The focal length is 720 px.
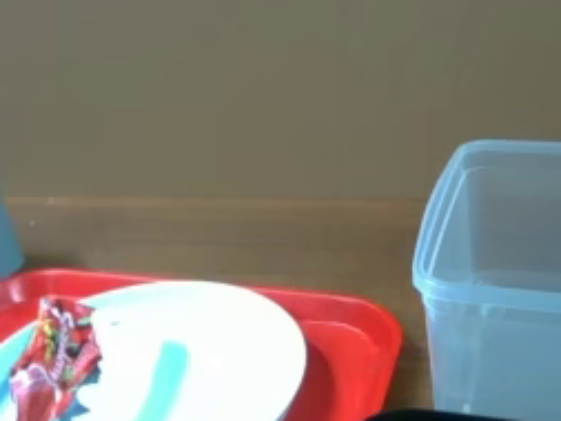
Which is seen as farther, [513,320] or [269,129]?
[269,129]

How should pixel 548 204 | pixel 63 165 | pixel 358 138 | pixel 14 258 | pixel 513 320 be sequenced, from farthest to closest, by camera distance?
pixel 63 165
pixel 358 138
pixel 14 258
pixel 548 204
pixel 513 320

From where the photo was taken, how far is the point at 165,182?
2.230ft

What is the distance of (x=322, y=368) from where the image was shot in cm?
41.4

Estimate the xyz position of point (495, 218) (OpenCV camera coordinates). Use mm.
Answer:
(136, 5, 443)

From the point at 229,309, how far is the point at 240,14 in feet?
0.857

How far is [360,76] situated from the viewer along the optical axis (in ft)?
1.942

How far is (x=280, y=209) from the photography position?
622 mm

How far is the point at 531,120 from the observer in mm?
572

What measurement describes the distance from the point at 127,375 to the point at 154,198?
0.283 metres

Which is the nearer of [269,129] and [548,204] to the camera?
[548,204]

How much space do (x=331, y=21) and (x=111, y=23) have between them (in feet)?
0.616

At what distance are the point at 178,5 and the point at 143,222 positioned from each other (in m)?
0.183

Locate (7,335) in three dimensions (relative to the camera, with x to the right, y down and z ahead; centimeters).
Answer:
(-17.4, 8.1, 48.4)

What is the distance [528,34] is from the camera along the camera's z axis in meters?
0.545

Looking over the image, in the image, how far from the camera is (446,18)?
556 mm

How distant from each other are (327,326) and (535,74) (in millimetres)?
271

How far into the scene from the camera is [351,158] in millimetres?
625

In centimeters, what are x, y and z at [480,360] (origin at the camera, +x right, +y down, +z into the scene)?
(8.6, 6.4, 30.1)

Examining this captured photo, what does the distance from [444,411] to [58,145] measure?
1.588 feet

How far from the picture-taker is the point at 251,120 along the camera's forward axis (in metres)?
0.632

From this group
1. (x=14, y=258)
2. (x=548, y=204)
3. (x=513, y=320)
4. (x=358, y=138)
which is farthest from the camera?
(x=358, y=138)

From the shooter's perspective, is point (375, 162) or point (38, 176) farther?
point (38, 176)
